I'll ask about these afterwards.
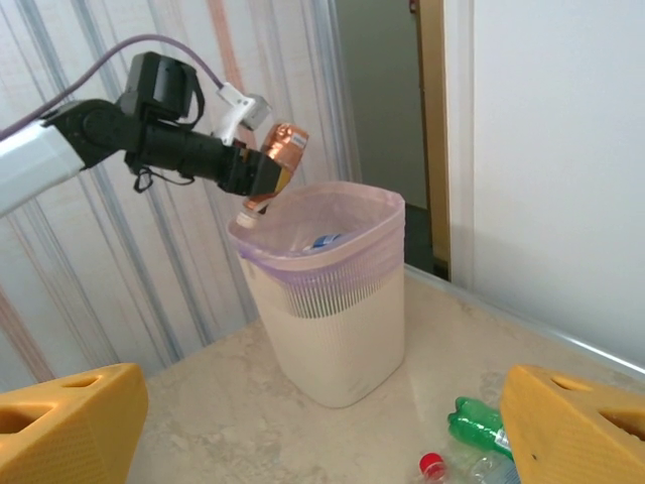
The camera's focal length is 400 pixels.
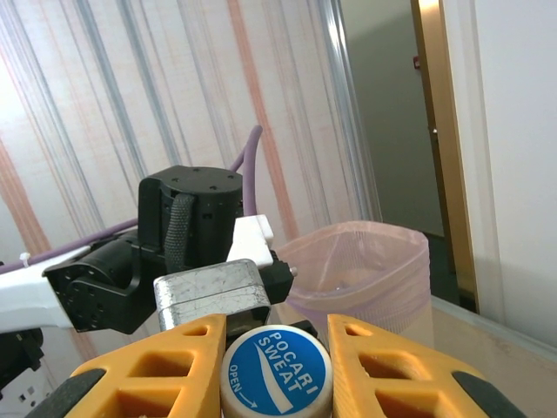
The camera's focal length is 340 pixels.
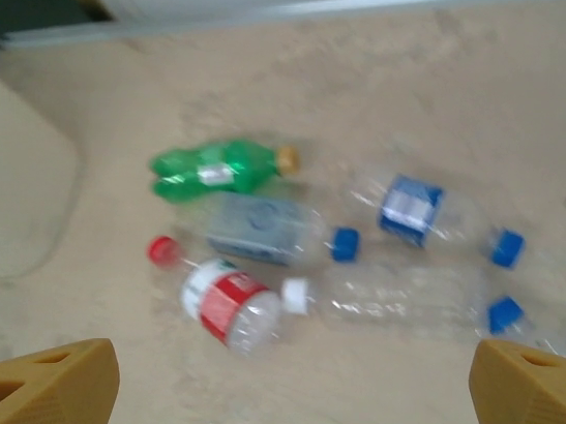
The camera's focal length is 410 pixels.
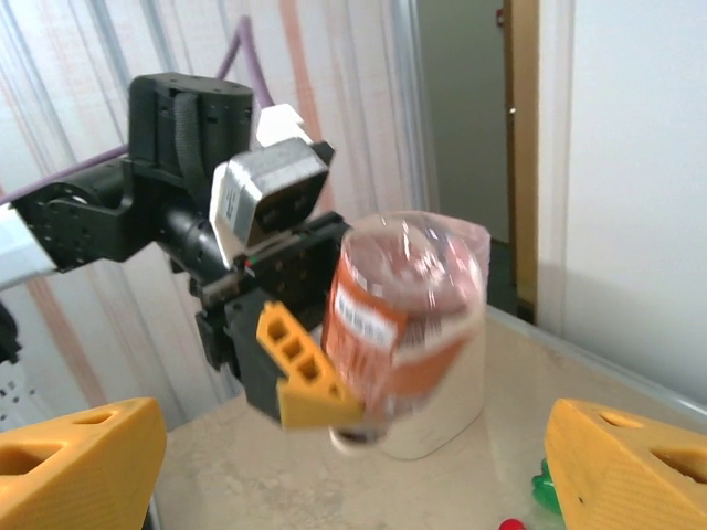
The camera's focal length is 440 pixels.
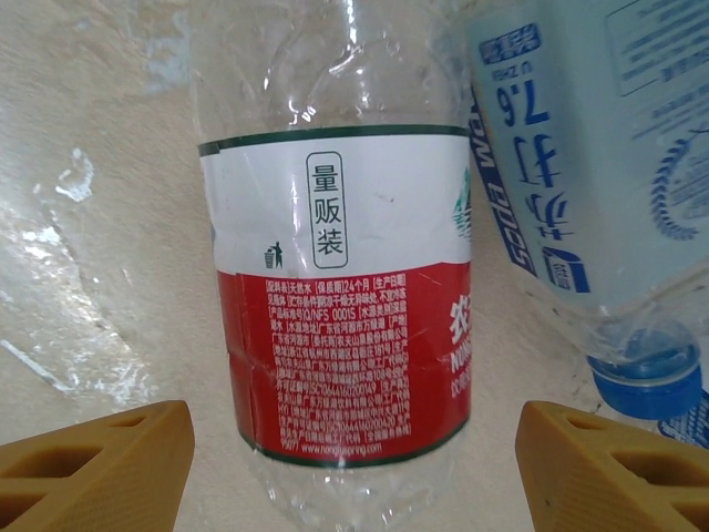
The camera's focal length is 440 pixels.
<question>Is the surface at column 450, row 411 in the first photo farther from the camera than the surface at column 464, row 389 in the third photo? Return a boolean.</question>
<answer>True</answer>
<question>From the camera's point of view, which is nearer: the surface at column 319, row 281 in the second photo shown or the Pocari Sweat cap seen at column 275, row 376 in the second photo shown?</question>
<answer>The Pocari Sweat cap seen at column 275, row 376 in the second photo shown.</answer>
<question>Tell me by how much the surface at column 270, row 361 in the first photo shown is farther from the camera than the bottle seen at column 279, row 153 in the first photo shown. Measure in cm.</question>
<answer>22.6 centimeters.</answer>
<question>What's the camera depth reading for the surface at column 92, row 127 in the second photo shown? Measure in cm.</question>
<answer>66.7 centimeters.</answer>
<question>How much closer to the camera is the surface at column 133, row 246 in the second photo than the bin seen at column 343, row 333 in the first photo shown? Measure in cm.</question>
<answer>35.5 centimeters.</answer>
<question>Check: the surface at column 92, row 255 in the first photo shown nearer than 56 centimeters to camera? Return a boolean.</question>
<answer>False</answer>
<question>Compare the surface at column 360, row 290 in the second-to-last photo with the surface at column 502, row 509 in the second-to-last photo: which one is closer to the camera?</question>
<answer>The surface at column 360, row 290 in the second-to-last photo.</answer>
